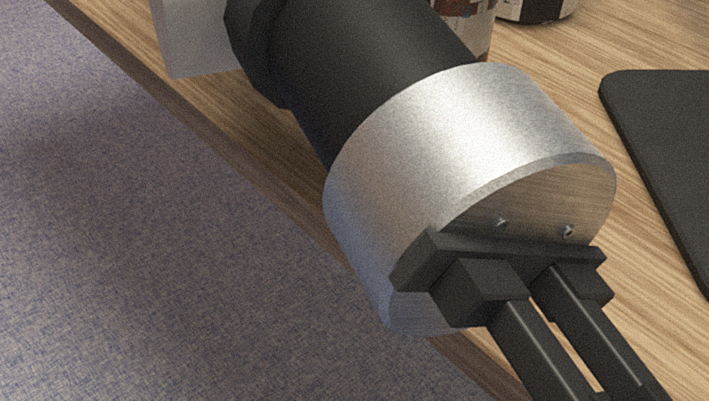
What is the distance between the camera and the surface at (328, 4)? Give it in inches. No need to be exact. Just the number.

9

What is the distance between the camera and the surface at (446, 128)? Give it in inches. No need to be exact. Just the number.

8

What is the distance between the camera and the surface at (618, 70)? Give it in inches. No need to be exact. Just the number.

19

What is the distance between the camera and the surface at (181, 56)? Give it in inches. No need to be exact. Just the number.

11

What is the distance between the camera and the surface at (116, 364)? Give it in inches. No need to be exact. Just the number.

50

What is the distance between the camera and the surface at (238, 92)? Give it in inches. No need to be exact. Just the number.

19

